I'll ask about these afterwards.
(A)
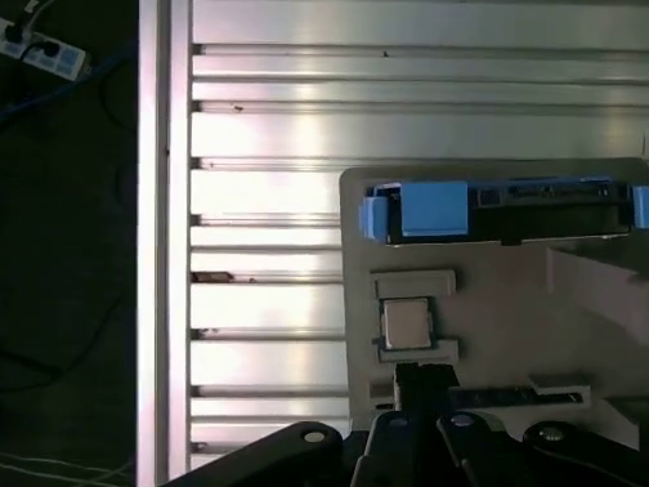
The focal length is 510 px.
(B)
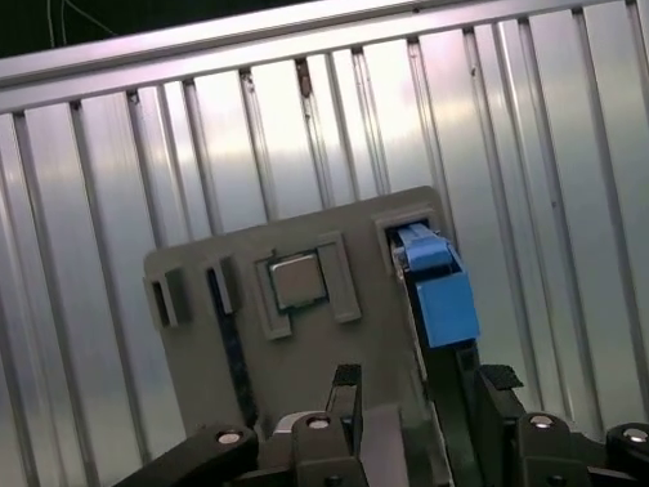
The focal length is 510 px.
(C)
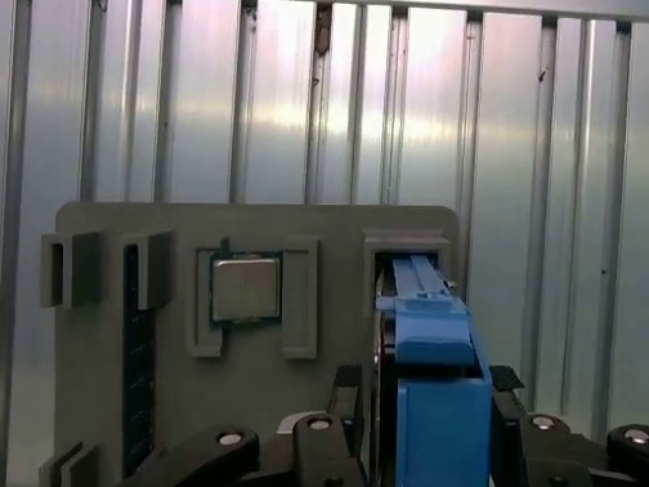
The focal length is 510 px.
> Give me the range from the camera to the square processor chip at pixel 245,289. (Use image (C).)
It's 25.2 centimetres away.
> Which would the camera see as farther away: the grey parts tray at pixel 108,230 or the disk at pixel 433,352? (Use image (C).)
I'd go with the grey parts tray.
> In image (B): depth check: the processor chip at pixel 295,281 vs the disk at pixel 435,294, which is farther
The processor chip lies farther out.
